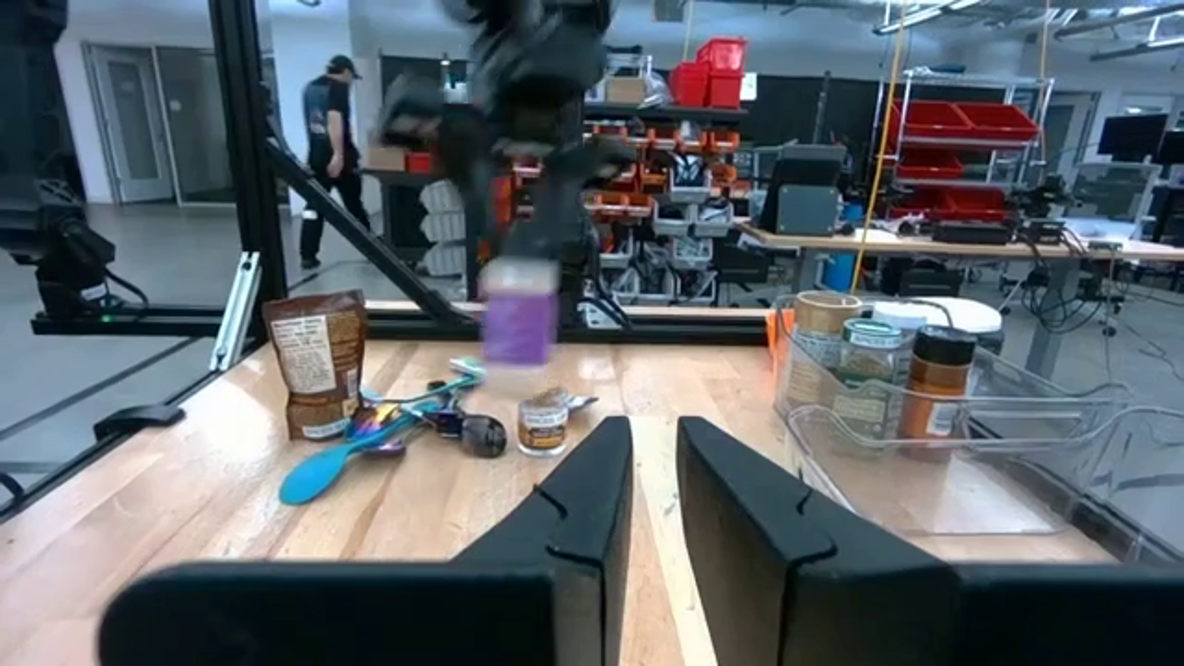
Is it wrong to say the brown pouch isn't to the right of the jar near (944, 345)?
no

After releasing the jar, which way in the camera image should the wrist move to get to the brown pouch, left or right?
left

